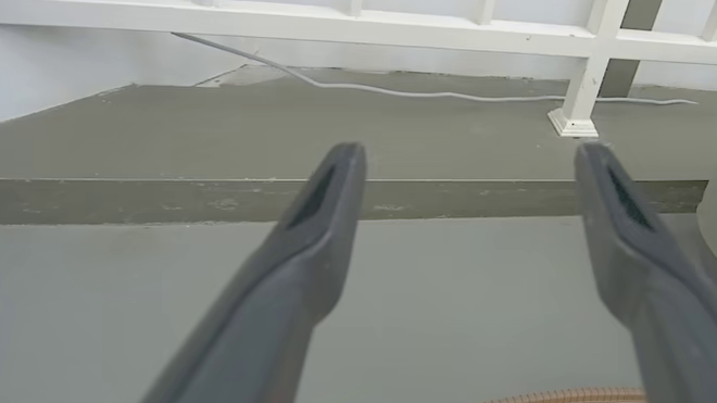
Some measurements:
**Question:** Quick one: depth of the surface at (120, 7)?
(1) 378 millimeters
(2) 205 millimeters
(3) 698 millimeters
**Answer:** 3

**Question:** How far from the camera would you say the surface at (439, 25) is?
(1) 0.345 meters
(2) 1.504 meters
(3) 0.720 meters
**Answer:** 3

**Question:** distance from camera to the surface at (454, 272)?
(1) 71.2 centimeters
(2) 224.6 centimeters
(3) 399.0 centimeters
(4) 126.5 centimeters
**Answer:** 1

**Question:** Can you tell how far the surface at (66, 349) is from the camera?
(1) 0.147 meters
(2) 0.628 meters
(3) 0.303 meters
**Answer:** 2

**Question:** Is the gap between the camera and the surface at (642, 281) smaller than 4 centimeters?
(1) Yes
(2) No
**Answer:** 2

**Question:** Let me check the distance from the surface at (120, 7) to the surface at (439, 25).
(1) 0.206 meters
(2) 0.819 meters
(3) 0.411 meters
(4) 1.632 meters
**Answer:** 3

